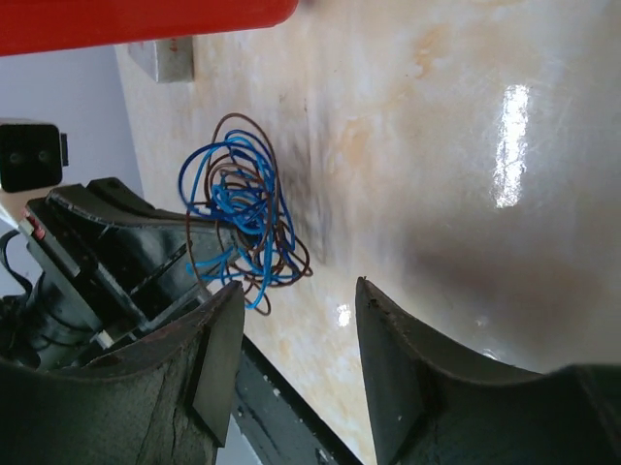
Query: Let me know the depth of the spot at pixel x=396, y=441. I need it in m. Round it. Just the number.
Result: 0.08
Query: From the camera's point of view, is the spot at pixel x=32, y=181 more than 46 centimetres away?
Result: No.
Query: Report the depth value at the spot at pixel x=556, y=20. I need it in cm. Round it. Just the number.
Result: 9
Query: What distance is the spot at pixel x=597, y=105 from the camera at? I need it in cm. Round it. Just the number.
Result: 8
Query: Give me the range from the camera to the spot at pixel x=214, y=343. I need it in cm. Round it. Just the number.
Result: 9
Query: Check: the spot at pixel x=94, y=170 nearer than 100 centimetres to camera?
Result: Yes.
